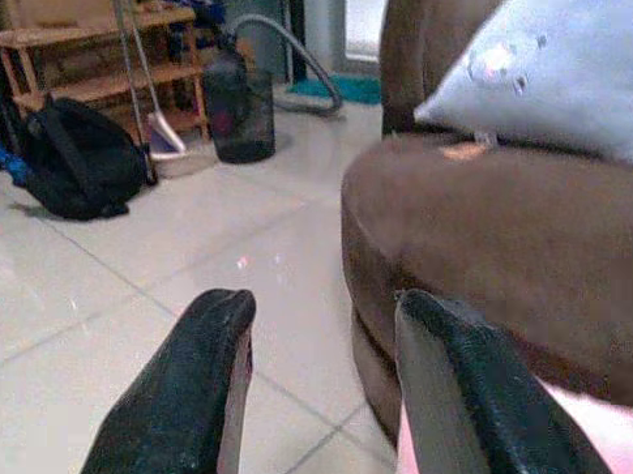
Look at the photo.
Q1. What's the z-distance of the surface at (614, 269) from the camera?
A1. Around 0.459 meters

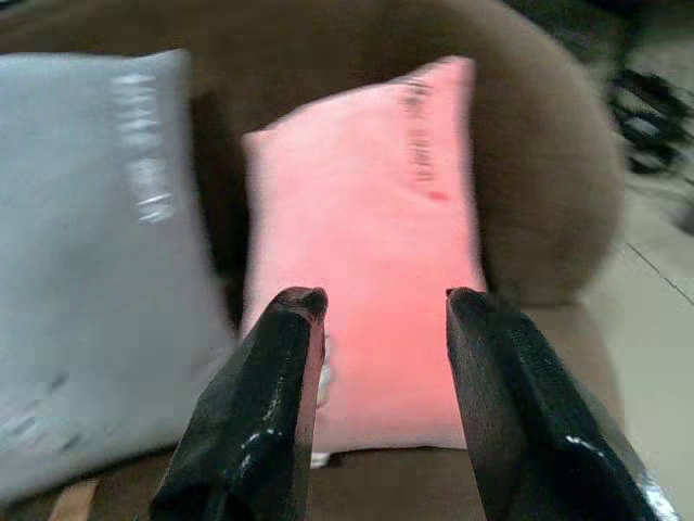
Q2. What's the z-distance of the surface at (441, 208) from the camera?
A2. Around 0.435 meters

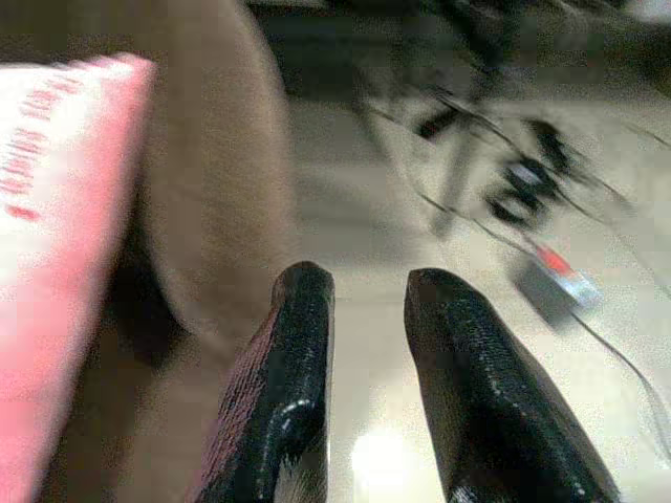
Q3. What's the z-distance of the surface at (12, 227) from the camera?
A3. Around 0.342 meters

